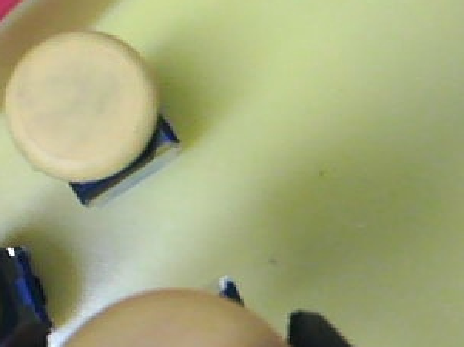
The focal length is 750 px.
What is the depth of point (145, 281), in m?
0.25
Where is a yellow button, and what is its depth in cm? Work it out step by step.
Location: (82, 96)
Edge pixels: (5, 107), (158, 107)
Apparent size = 158 - 5 = 153 px
Actual size ≈ 3.9 cm
Distance = focal length × actual size / apparent size = 750 × 3.9 / 153 = 19.1 cm
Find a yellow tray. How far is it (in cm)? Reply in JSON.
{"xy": [393, 17], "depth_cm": 26.1}
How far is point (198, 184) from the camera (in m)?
0.26
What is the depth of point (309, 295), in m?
0.25
